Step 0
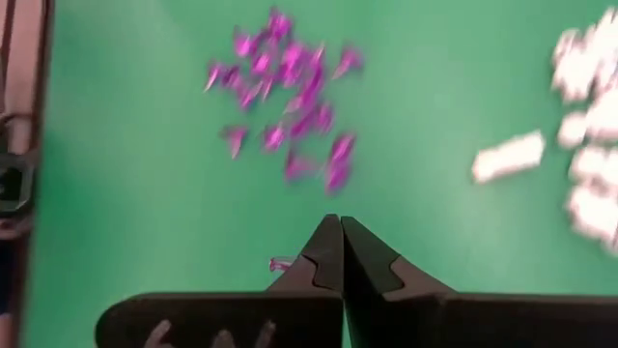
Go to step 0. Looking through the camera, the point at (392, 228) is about 8 inches away.
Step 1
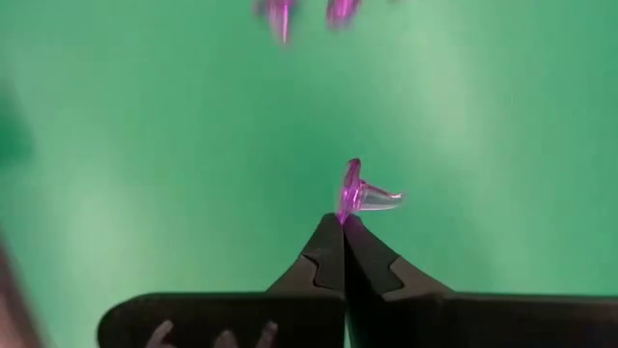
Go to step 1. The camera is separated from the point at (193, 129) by 7 inches.
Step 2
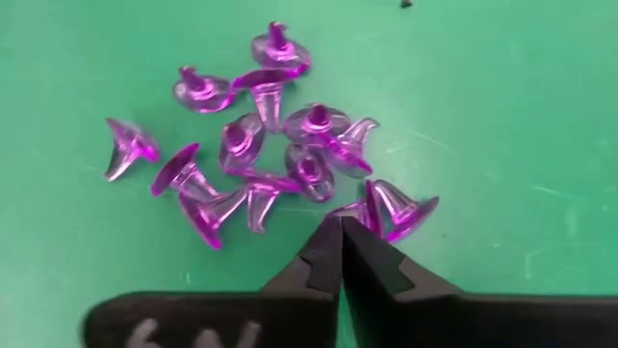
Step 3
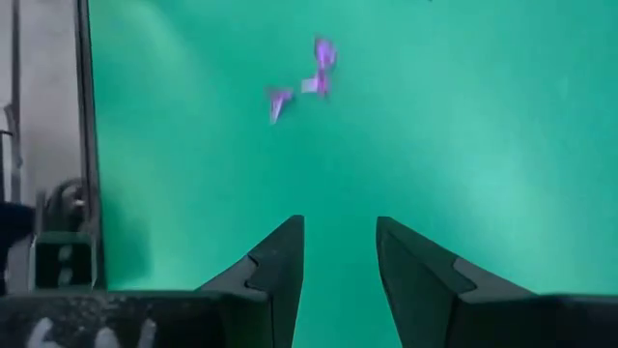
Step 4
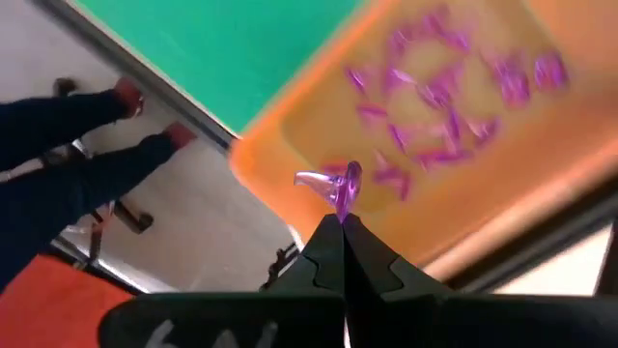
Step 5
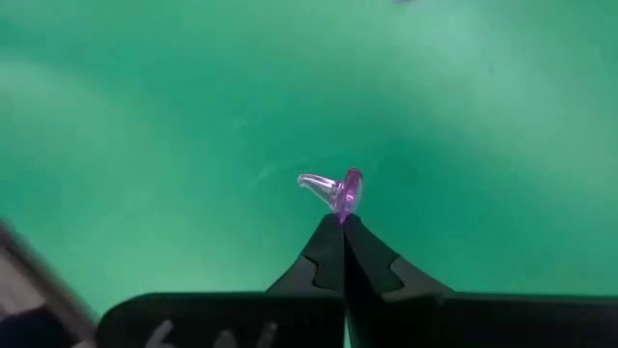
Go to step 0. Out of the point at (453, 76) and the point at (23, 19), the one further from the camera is the point at (23, 19).
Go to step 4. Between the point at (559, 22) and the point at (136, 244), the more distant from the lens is the point at (136, 244).
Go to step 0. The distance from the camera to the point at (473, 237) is 7 inches.
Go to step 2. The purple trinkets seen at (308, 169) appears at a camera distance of 5 inches.
